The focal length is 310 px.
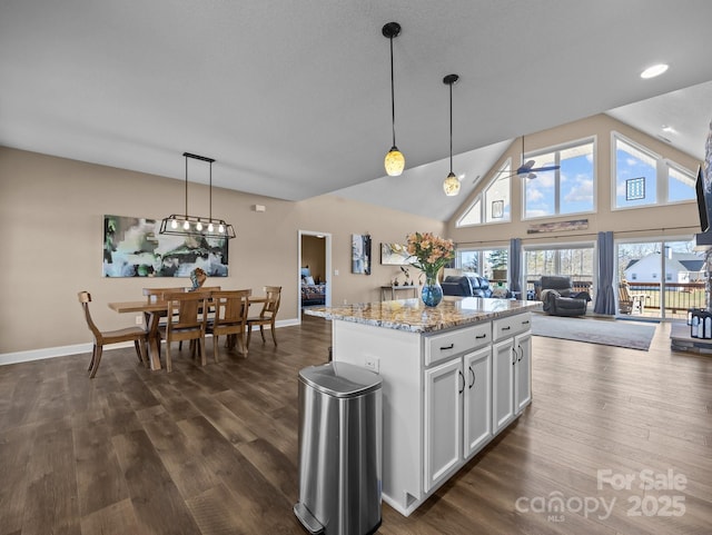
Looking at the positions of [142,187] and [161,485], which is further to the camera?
[142,187]

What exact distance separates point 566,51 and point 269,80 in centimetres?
214

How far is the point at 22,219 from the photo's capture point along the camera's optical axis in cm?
395

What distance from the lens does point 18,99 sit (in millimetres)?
2717

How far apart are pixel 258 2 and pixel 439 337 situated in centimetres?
207

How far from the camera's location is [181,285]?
521 centimetres

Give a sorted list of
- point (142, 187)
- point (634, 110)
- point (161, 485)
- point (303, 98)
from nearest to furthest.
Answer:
point (161, 485) → point (303, 98) → point (142, 187) → point (634, 110)

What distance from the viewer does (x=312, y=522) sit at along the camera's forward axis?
142 centimetres

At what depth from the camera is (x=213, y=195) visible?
5.50 metres

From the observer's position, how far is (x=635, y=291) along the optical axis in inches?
308

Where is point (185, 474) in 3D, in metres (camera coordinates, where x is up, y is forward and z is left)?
(-1.21, 1.82, 1.00)

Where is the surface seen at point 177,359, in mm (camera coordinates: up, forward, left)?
(-1228, 4141, 2374)

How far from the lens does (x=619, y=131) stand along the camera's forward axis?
7.89 meters

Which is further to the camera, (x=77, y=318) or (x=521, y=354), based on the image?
(x=77, y=318)

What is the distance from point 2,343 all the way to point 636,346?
28.3 feet

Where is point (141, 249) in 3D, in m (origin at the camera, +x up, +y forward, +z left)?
(0.27, 4.80, 3.30)

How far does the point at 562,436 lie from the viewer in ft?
7.25

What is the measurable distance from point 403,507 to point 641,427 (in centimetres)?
205

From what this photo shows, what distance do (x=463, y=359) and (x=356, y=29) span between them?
2097 mm

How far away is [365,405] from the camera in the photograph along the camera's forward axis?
4.57ft

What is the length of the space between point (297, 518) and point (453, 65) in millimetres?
2952

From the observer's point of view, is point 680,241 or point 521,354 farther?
point 680,241

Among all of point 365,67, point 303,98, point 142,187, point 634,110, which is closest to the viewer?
point 365,67
